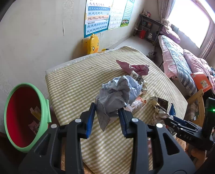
I want to know how far the bin @ (45,104) is from the camera.
1. 37.1 cm
2. 5.1 cm
3. 9.8 cm
4. 19.1 cm
4.
What is the distance between the camera and the striped table @ (75,83)?
1. 12.7 cm
2. 6.0 cm
3. 26.8 cm
3.
Tell me the distance from the viewpoint to the crumpled grey-blue paper ball @ (116,92).
1. 3.5 cm
2. 2.0 cm
3. 10.6 cm
4. 6.1 cm
3.
What's the range from the camera to pixel (146,108)?
1. 15.3 cm
2. 42.8 cm
3. 71.6 cm
4. 25.6 cm
4.
Is it pixel (65,35) or pixel (154,98) that's closer to the camera?
1. pixel (65,35)
2. pixel (154,98)
2.
is pixel (155,94) further away than 50 cm from cam
1. No
2. Yes
1.
